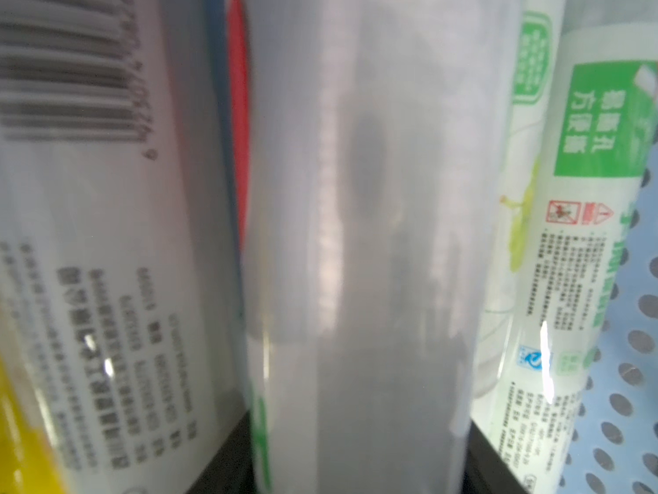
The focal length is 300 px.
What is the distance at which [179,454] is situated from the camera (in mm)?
75

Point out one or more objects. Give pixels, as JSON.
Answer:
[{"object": "clear roll", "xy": [357, 255]}]

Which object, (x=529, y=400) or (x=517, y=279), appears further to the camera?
(x=529, y=400)

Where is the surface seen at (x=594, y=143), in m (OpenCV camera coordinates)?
(0.081, -0.030, 0.084)

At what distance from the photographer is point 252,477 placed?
0.070 metres

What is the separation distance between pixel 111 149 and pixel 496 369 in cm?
11.6

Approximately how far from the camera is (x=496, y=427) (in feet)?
0.400

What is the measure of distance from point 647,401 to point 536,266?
6.3cm

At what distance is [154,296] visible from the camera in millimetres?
64

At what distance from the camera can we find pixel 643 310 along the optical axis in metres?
0.103

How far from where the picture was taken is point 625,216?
0.091 m

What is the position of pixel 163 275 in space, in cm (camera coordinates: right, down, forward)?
(-3.4, 0.5, 6.4)

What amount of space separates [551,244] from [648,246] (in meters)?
0.043

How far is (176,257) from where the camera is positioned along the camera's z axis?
65 mm

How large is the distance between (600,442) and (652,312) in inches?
2.16

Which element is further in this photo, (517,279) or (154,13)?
(517,279)

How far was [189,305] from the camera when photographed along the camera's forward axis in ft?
0.223

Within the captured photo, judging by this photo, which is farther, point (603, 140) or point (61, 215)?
point (603, 140)
